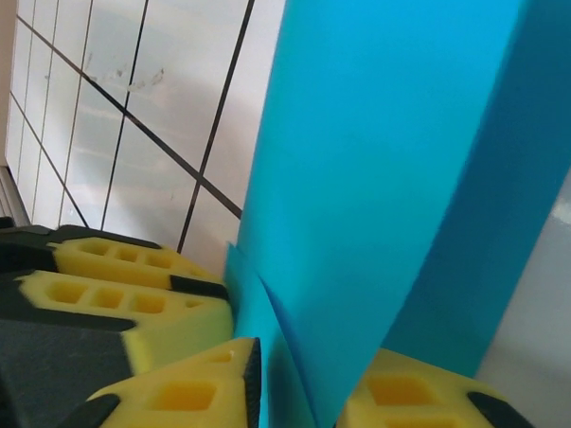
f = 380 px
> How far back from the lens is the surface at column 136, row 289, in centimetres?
12.0 cm
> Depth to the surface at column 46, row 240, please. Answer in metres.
0.130 m
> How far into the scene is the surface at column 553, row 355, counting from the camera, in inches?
3.0 in
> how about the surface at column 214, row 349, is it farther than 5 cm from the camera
Yes
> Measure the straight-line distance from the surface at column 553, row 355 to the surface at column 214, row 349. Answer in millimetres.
71 mm
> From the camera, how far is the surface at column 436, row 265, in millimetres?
91 mm
